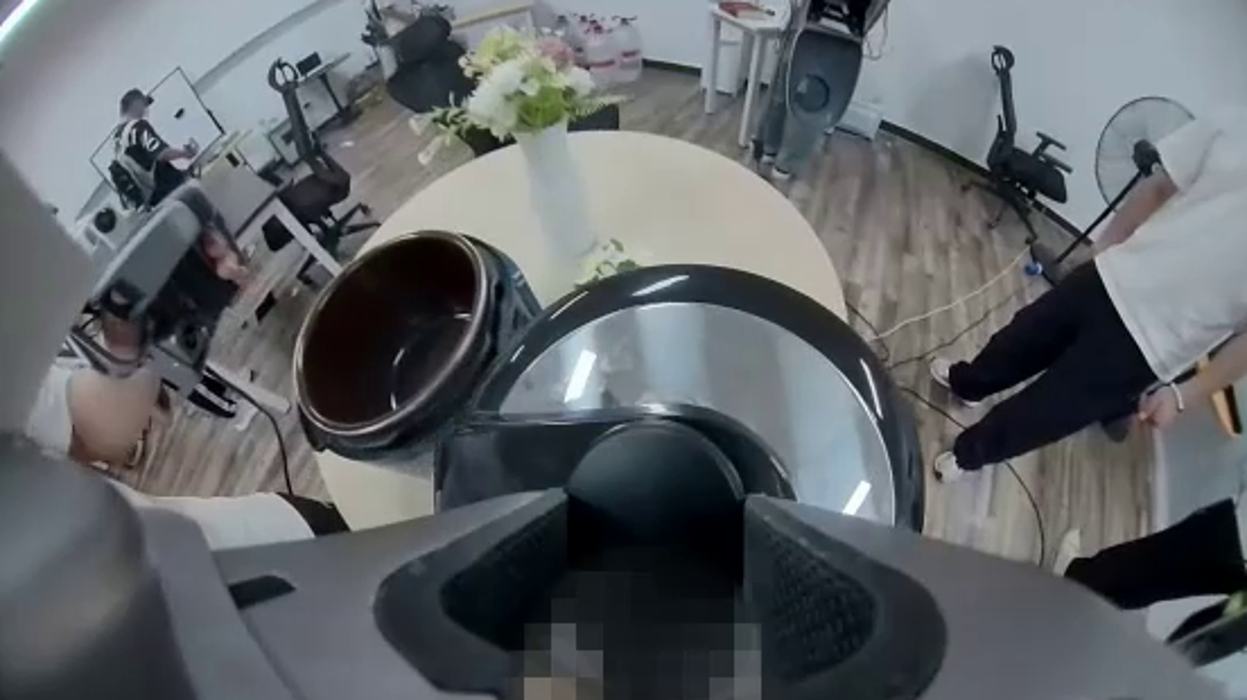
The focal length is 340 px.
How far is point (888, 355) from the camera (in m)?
1.300
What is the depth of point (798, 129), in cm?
158.7
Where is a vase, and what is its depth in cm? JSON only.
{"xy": [554, 184], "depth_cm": 46.3}
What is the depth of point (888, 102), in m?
2.068
